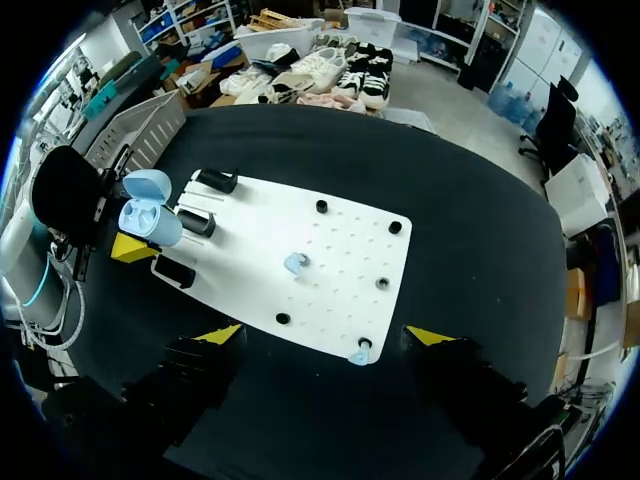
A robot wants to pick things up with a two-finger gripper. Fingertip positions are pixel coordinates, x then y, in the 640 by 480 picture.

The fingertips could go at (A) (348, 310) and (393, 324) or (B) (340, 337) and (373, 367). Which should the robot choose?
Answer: B

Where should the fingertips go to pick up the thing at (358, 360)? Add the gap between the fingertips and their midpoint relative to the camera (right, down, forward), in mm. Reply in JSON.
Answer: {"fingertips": [[345, 337], [373, 360]], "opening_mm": 36, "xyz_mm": [33, 90, 177]}

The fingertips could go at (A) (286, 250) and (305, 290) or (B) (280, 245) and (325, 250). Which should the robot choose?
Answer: A

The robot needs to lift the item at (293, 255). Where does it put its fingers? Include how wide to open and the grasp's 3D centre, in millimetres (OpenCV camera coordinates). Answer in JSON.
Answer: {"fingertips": [[277, 270], [316, 268]], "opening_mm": 38, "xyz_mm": [-26, 18, 199]}

